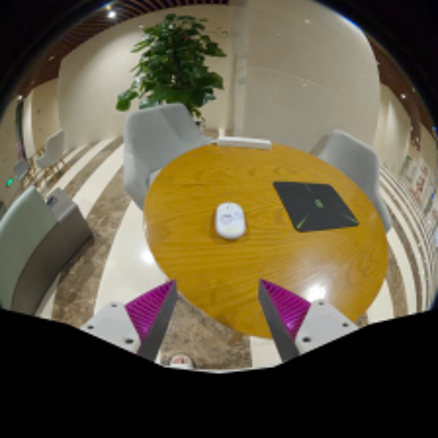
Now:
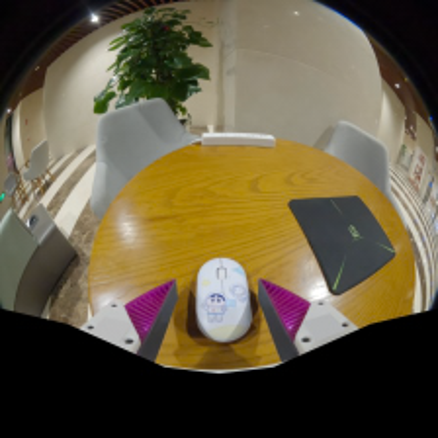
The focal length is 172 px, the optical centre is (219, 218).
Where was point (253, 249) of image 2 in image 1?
[247, 202]
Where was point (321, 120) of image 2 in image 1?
[318, 129]
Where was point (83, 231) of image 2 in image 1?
[98, 216]
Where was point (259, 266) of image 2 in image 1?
[250, 210]
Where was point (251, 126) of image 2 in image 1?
[256, 132]
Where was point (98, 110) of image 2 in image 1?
[121, 107]
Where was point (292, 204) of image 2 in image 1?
[275, 184]
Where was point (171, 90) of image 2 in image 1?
[189, 96]
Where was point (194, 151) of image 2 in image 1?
[211, 150]
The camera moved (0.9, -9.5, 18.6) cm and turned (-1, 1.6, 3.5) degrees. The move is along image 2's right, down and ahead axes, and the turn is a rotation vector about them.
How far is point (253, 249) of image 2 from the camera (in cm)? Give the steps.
Match in image 1: (247, 202)
Lens distortion: small
Without the rotation = (247, 202) rotated by (1, -1.6, -3.5) degrees = (241, 198)
Disparity in y = 198 − 249 = -51 px
Pixels from centre = 198 − 218 = -20 px
Depth = (focal length × move down − pixels from centre × move ahead) ÷ disparity = (172 × (-9.5) − (-20) × 18.6) ÷ (-51) = (-1634 − (-372)) ÷ (-51) = -1262 ÷ (-51) = 24.7 cm
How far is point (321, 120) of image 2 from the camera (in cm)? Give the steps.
Match in image 1: (318, 129)
Lens distortion: too large to triangulate
Depth ≈ 85.9 cm
